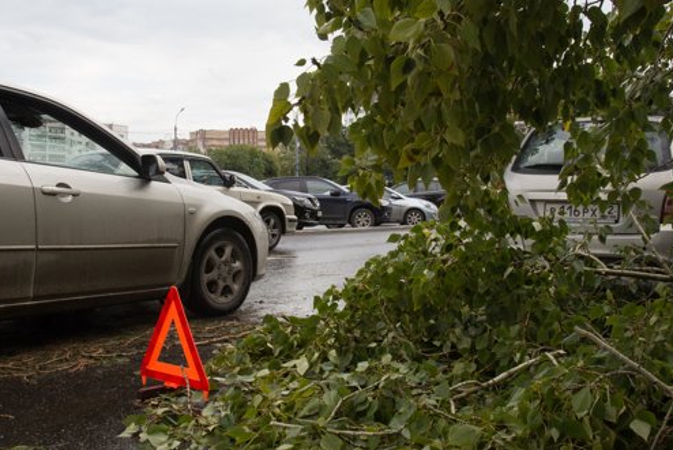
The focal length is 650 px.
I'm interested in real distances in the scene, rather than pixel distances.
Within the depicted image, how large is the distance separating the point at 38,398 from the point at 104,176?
1693 mm

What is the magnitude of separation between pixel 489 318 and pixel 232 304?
2.50m

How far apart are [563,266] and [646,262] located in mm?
1197

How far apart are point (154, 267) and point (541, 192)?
3256mm

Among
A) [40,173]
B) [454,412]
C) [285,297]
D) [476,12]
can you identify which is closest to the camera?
[476,12]

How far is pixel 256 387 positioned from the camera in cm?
299

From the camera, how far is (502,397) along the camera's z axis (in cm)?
252

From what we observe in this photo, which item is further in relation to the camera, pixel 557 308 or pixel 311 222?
pixel 311 222

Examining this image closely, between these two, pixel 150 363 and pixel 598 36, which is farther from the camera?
pixel 150 363

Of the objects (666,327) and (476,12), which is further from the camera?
(666,327)

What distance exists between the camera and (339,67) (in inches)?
61.8

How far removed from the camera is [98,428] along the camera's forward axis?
278 centimetres

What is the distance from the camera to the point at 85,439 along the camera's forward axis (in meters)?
2.66

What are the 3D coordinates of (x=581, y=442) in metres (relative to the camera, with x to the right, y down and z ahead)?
(0.74, 0.66, 2.02)

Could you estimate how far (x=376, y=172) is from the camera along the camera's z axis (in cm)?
222

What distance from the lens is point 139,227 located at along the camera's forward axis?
14.6 feet

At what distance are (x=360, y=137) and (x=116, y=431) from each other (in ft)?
5.60

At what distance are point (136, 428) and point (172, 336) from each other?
179 centimetres

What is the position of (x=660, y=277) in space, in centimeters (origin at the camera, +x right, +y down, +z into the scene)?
(184, 30, 379)

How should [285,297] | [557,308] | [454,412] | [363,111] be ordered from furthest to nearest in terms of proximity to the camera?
[285,297] > [557,308] > [454,412] > [363,111]

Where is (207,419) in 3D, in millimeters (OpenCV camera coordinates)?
(-558, 840, 2819)

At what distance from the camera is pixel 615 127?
2.81m

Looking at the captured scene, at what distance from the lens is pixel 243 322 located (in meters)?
4.97
